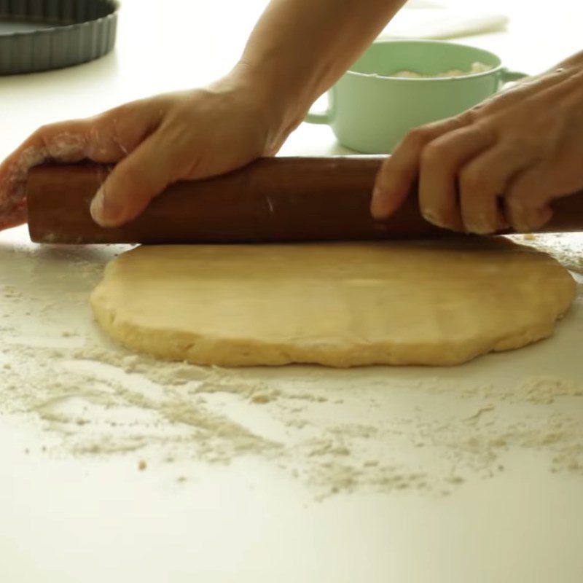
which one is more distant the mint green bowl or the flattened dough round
The mint green bowl.
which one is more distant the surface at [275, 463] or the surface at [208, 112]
The surface at [208, 112].
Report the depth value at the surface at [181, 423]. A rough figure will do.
Depth: 72 cm.
